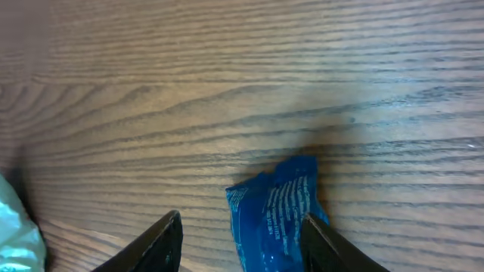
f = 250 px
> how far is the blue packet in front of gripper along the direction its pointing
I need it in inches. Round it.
1 in.
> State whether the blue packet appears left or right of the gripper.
Right.
